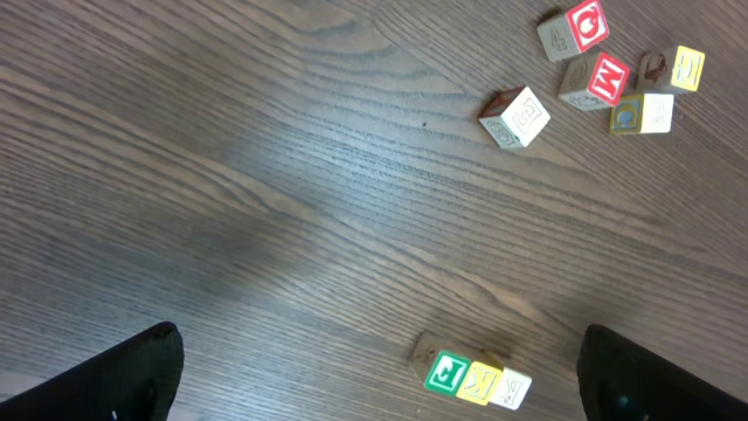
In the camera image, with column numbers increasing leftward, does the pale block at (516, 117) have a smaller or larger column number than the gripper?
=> smaller
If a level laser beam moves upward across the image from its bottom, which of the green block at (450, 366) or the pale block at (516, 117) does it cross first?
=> the green block
